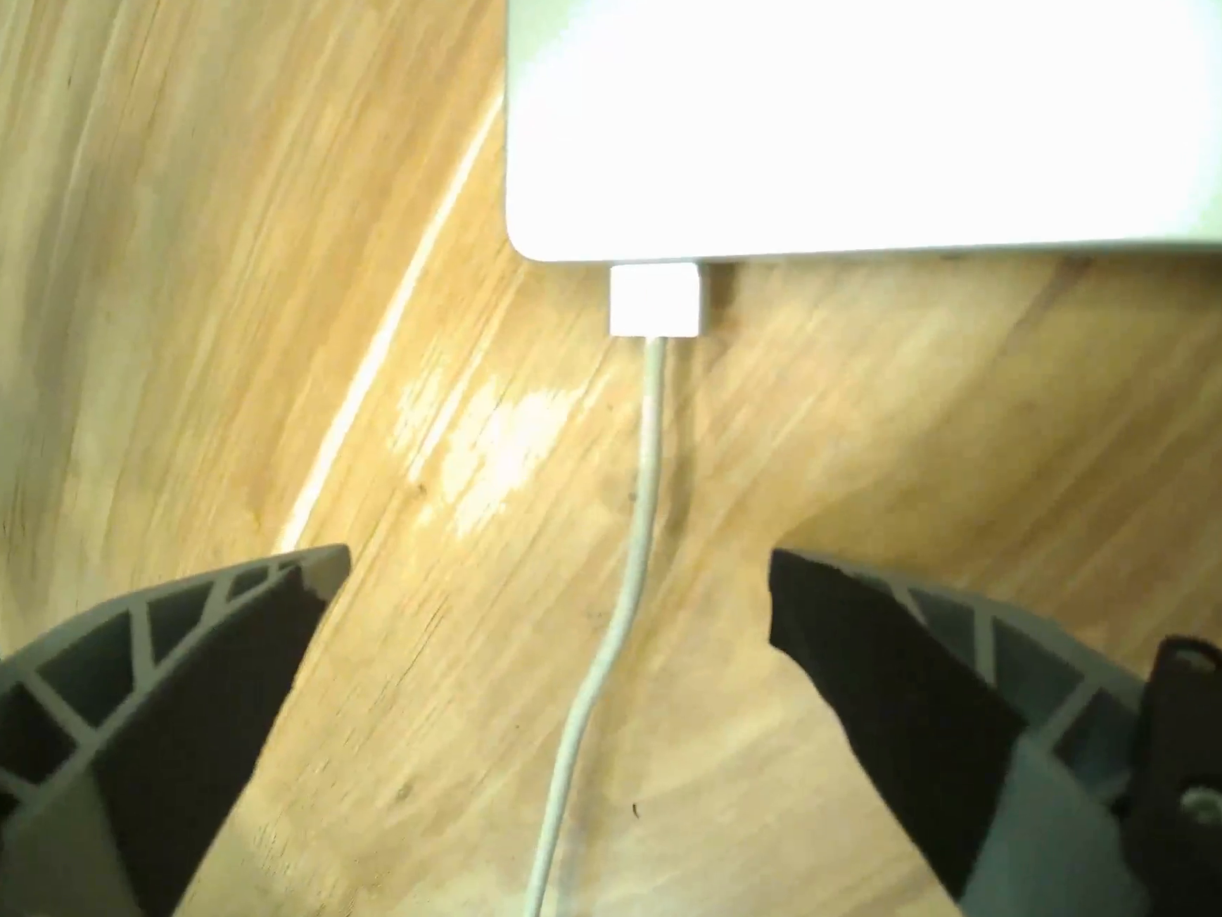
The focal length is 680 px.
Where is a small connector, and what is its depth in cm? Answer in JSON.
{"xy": [658, 300], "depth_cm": 11.5}
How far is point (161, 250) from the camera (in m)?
0.23
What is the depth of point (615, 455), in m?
0.14
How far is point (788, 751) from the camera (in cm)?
11.9
